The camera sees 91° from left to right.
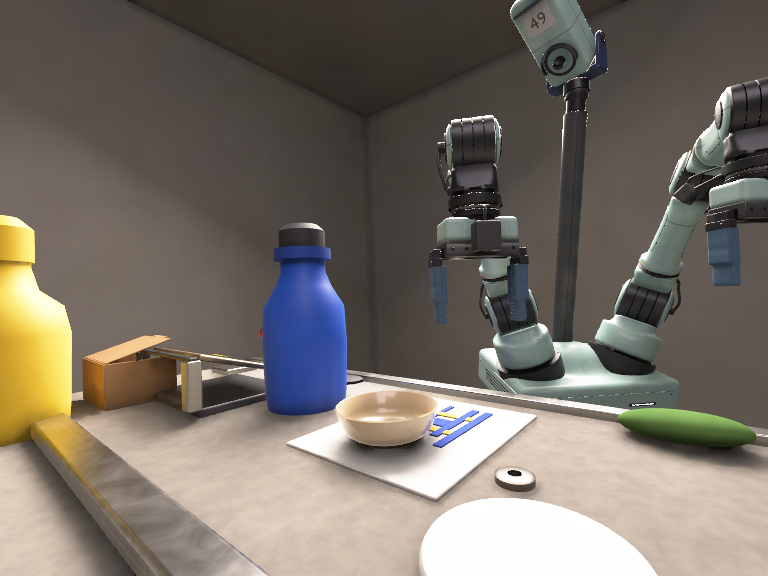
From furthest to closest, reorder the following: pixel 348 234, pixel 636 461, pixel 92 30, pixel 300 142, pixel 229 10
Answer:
pixel 348 234
pixel 300 142
pixel 229 10
pixel 92 30
pixel 636 461

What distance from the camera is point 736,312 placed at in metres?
1.692

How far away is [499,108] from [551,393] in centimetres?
211.6

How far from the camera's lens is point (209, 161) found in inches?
83.01

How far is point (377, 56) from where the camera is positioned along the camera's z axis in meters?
2.330

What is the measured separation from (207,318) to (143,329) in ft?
1.027

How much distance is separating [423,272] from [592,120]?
137.5 cm

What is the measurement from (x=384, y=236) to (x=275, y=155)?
1.017 metres

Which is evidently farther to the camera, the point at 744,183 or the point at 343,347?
the point at 343,347

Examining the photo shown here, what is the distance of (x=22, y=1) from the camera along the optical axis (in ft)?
5.047

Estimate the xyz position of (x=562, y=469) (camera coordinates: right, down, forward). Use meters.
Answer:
(0.214, 0.217, 0.449)

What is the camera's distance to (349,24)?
2046mm

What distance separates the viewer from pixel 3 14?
58.81 inches

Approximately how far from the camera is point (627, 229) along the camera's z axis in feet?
6.417

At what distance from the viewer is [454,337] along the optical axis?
261.5 cm

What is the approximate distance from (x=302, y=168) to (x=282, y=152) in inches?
6.91

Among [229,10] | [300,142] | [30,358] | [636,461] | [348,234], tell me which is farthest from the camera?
[348,234]

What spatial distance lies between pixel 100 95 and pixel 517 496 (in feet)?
7.416

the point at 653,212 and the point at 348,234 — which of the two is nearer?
the point at 653,212

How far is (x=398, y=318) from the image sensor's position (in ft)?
9.615

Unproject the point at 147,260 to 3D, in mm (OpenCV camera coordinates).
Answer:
(-1167, -136, 1850)

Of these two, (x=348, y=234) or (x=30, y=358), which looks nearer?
(x=30, y=358)

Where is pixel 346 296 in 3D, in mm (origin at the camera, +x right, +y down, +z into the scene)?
(-289, 65, 2886)
